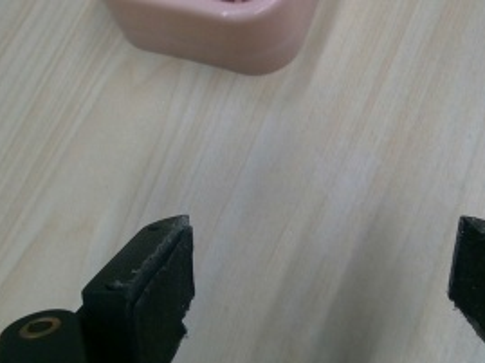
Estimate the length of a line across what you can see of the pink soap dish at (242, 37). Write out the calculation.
Actual span ≈ 7.7 cm
Opposite edges: (127, 37), (303, 37)
Span in the image = 303 − 127 = 176 px
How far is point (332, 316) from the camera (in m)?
0.14
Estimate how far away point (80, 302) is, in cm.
15.3
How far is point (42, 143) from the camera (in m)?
0.17
